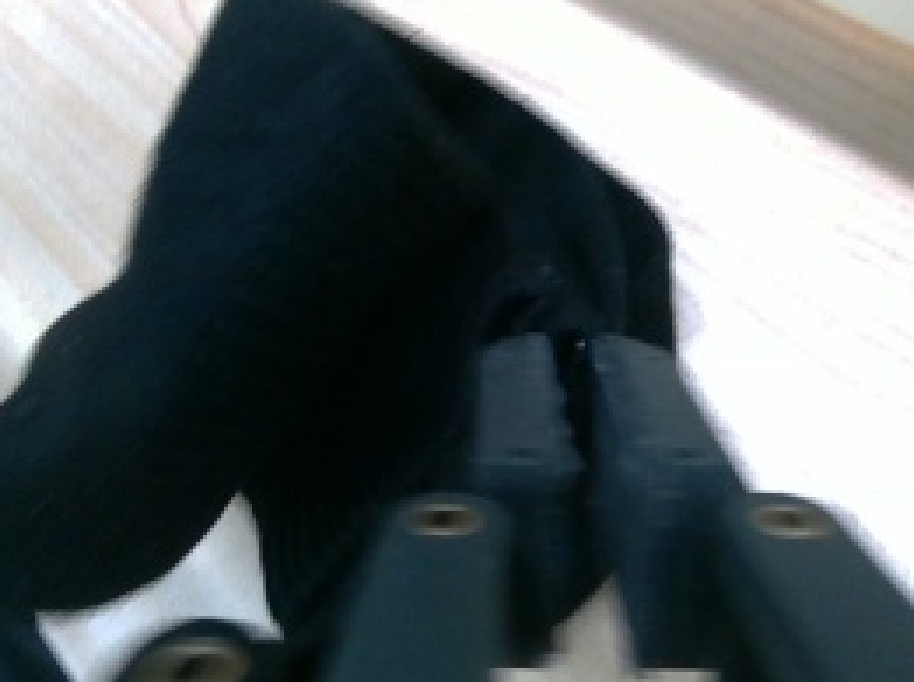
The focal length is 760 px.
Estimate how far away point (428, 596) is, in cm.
5.6
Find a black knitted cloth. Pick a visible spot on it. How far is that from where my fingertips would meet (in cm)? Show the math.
Where the fingertips would meet: pixel (563, 393), depth ~ 11.2 cm
Black knitted cloth: pixel (383, 225), depth ~ 9.4 cm
Ahead = object depth - fingertip depth = 9.4 - 11.2 = -1.8 cm
Right of the fingertips ~ -2.4 cm
Down from the fingertips ~ -2.2 cm
Distance = sqrt(ahead**2 + right**2 + down**2) = sqrt((-1.8)**2 + (-2.4)**2 + (-2.2)**2) = 3.7 cm
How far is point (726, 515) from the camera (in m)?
0.066
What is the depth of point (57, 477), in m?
0.083
